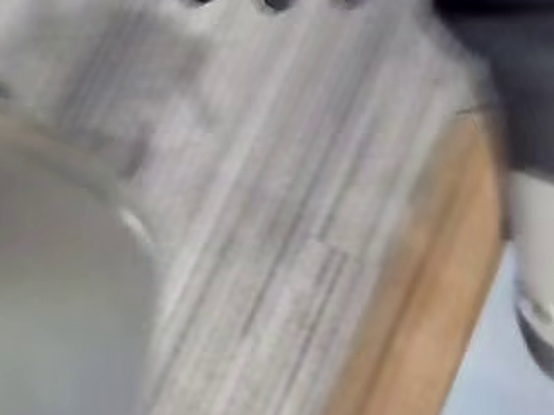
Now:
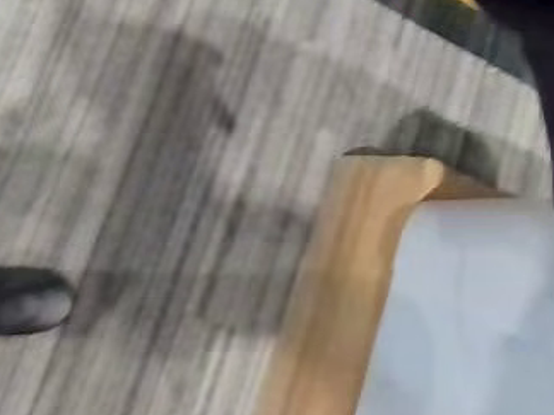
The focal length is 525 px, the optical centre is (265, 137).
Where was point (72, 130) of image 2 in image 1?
[262, 37]
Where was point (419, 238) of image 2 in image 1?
out of view
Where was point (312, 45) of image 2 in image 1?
out of view
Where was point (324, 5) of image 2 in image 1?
out of view
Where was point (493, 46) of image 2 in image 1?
out of view
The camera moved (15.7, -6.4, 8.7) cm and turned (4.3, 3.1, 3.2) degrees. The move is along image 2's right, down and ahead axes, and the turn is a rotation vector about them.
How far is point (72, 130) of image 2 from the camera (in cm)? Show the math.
Match in image 1: (262, 37)
Lens distortion: small
With the camera's turn undone = (262, 37) rotated by (-4.3, -3.1, -3.2) degrees = (229, 78)
Shift in x = 229 - 72 = 157 px
Pixels from centre = 229 - 265 = -36 px
Depth = (focal length · move right - pixels from centre · move ahead) / shift = (525 · 15.7 - (-36) · 8.7) / 157 = (8242.5 - (-313.2)) / 157 = 8555.7 / 157 = 54.5 cm
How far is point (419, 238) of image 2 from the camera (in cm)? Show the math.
Match in image 1: out of view, so can't triangulate
Depth ≈ 48.4 cm
